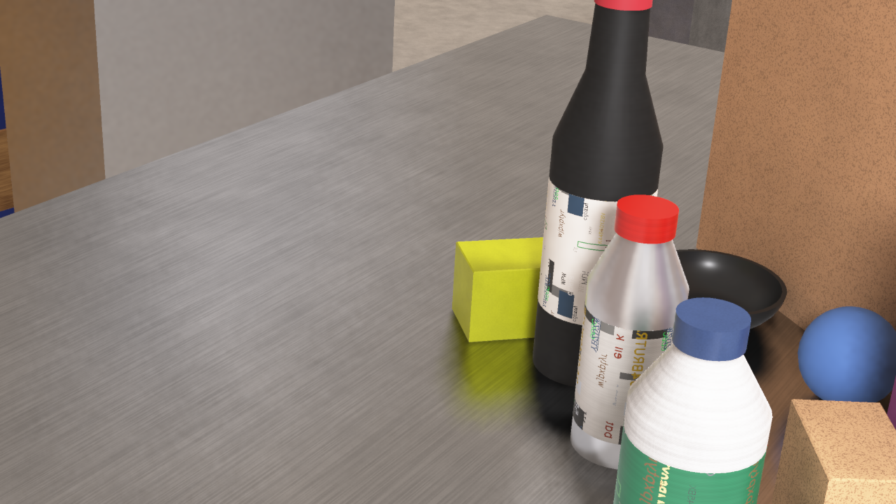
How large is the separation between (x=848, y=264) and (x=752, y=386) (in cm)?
27.1

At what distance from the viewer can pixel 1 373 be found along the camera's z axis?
713 millimetres

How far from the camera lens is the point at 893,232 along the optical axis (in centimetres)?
72.3

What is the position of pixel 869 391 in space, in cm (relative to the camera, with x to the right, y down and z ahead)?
(22.8, 7.6, 69.9)

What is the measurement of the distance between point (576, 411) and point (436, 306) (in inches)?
6.71

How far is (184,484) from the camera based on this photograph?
62.8 centimetres

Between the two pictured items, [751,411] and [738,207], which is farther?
[738,207]

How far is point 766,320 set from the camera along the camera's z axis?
785 millimetres

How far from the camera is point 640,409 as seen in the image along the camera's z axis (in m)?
0.53

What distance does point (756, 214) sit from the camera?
84.3 centimetres

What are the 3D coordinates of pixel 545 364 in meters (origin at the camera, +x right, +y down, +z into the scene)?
(0.056, 0.064, 0.738)

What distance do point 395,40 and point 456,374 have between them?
364.4cm

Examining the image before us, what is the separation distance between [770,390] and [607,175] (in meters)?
0.17

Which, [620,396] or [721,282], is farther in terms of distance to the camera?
[721,282]

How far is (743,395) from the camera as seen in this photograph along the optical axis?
515 mm

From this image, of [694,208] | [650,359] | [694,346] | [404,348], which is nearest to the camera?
[694,346]

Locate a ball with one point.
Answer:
[848,355]

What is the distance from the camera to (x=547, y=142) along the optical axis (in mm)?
1099
